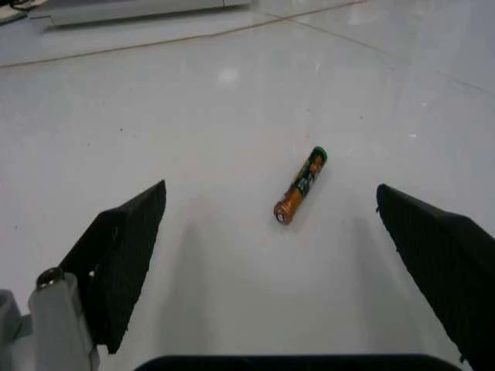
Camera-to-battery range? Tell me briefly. From the lens, the battery is about 12.8 cm away.
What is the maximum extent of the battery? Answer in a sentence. The span of the battery along its longest direction is 4.2 cm.
